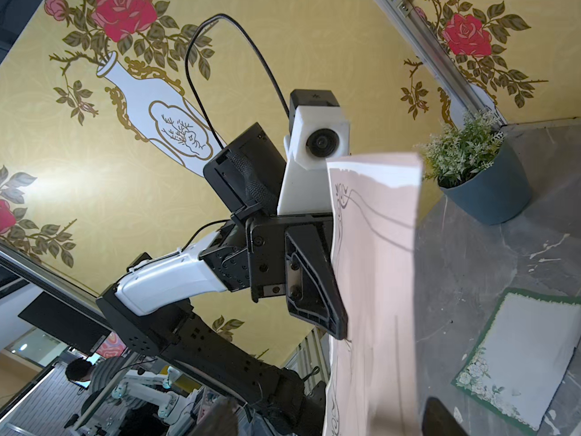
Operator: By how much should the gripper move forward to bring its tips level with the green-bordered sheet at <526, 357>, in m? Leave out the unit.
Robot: 0.224
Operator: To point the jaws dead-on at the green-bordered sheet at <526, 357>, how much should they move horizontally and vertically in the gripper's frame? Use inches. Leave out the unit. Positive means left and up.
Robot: (-10.3, -8.2)
